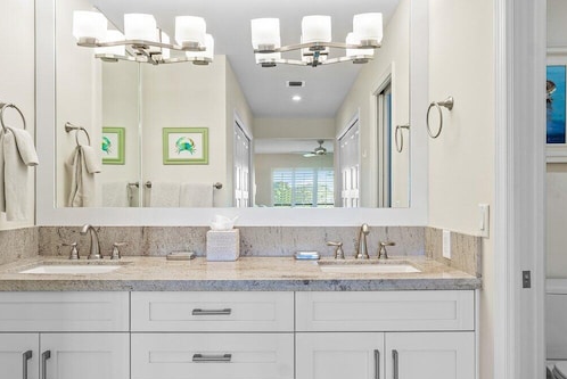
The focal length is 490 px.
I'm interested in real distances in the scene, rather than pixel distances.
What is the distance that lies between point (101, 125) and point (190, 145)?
438 millimetres

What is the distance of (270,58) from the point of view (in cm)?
236

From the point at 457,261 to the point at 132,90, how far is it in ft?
5.46

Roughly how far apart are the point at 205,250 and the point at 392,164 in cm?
98

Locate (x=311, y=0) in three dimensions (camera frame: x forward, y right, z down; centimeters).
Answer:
(237, 13, -90)

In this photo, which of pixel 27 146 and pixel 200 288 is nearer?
pixel 200 288

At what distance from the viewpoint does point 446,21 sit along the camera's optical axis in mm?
2061

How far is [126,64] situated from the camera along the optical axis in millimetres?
2407

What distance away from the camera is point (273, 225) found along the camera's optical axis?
236 centimetres

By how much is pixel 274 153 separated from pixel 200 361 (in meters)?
1.07

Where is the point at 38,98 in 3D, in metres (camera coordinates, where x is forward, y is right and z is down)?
(2.40, -1.15, -0.43)

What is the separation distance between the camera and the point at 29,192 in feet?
7.70

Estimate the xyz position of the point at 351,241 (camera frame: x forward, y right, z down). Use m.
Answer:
(2.33, 0.32, 0.25)

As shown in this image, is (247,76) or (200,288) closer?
(200,288)

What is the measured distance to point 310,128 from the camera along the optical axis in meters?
2.40

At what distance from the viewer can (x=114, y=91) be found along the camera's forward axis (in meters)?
2.41

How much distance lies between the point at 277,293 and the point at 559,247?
1537 millimetres

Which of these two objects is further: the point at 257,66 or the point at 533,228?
the point at 257,66

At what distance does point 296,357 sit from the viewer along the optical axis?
1700mm

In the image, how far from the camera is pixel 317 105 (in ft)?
7.88

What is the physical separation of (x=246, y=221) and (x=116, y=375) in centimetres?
91
